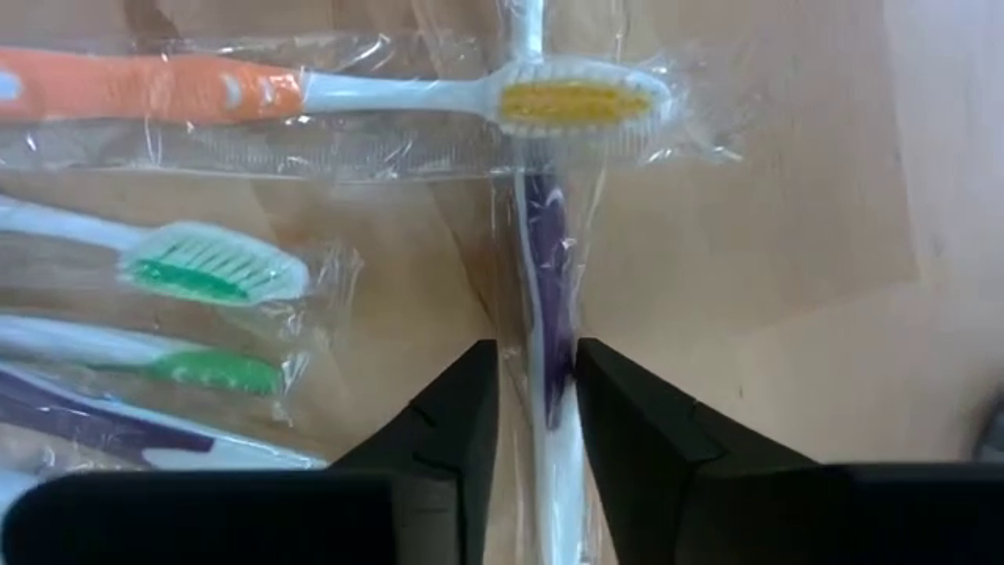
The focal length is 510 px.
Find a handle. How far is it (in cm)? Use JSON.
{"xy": [185, 88], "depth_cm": 9.3}
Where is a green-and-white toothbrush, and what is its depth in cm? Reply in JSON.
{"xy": [196, 261], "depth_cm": 9.9}
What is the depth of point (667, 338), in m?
0.115
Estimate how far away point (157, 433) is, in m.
0.099
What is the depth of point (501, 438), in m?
0.119
